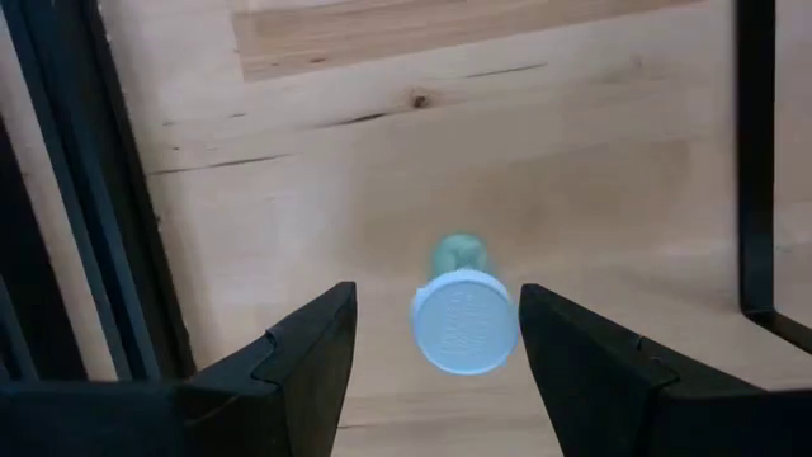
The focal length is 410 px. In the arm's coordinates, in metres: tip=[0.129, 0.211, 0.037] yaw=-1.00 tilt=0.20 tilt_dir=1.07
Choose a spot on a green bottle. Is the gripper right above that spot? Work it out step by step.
Green bottle: pixel (461, 306)
Spot straight below the gripper: (446, 303)
Error right in the image: about 0.004 m
Error up in the image: about 0.002 m
Image right, in the arm's axes = (cos(yaw), sin(yaw)) = (cos(-1.00), sin(-1.00)) = (0.540, -0.841)
Image up, in the arm's axes = (-sin(yaw), cos(yaw)) = (0.841, 0.540)
Move = error right * image right + error up * image up = 0.004 * (0.540, -0.841) + 0.002 * (0.841, 0.540) = (0.004, -0.002) m
Goal = tip + move = (0.129, 0.211) + (0.004, -0.002) = (0.133, 0.209) m
Distance to move = sqrt(0.004^2 + (-0.002)^2) = 0.004 m
Lined up (within 0.02 m)? 0.004 < 0.02, so yes
